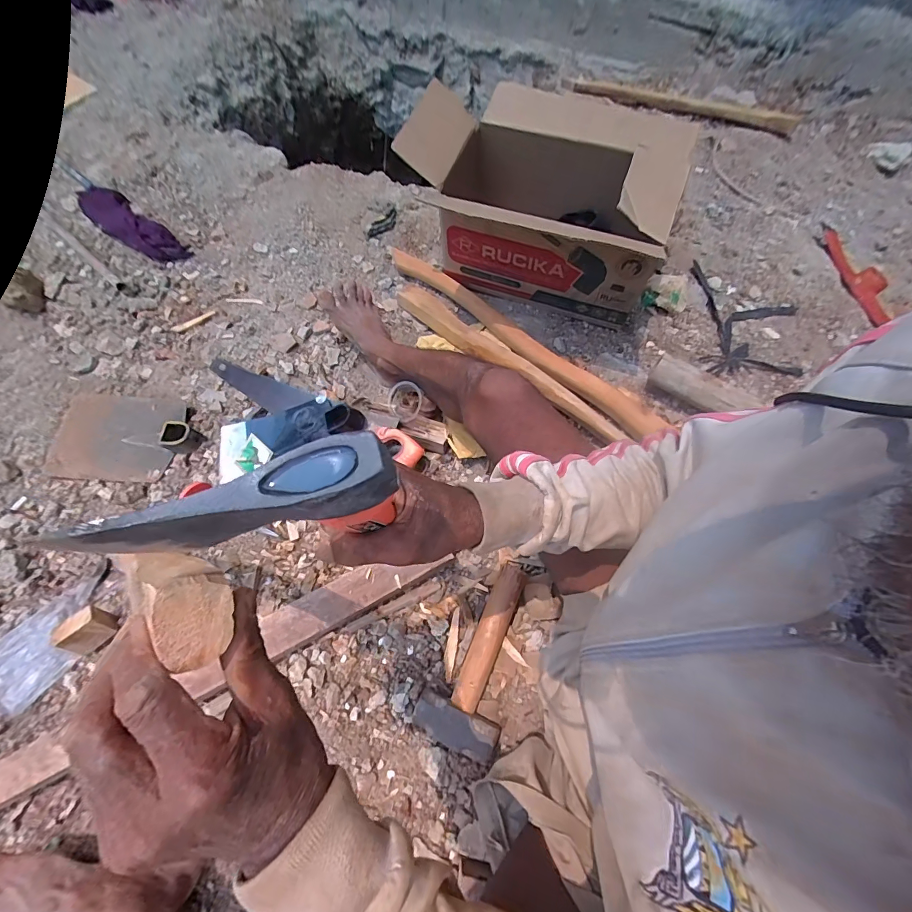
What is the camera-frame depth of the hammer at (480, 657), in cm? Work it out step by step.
Opposite edges: (518, 564), (437, 743)
Actual size parallel to the image plane: about 27.8 cm
Size in pixels = sqrt((518 - 437)^2 + (743 - 564)^2) = 196 px
Focal length: about 390 px
Distance = focal length * actual size / size in pixels = 390 * 27.8 / 196 = 55.3 cm
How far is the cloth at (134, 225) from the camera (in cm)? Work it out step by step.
Opposite edges: (82, 191), (177, 261)
Actual size parallel to the image plane: about 28.1 cm
Size in pixels = sqrt((177 - 82)^2 + (261 - 191)^2) = 118 px
Distance = focal length * actual size / size in pixels = 390 * 28.1 / 118 = 92.9 cm
